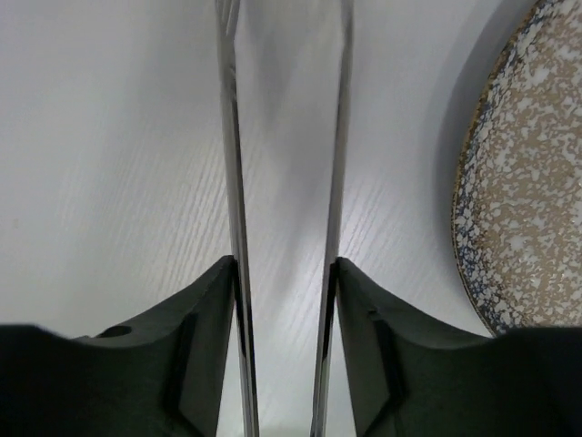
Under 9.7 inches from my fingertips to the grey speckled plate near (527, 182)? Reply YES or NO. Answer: YES
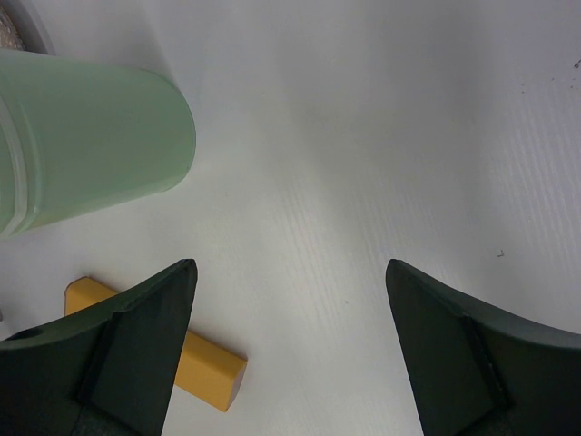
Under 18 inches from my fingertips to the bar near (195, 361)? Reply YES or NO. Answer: YES
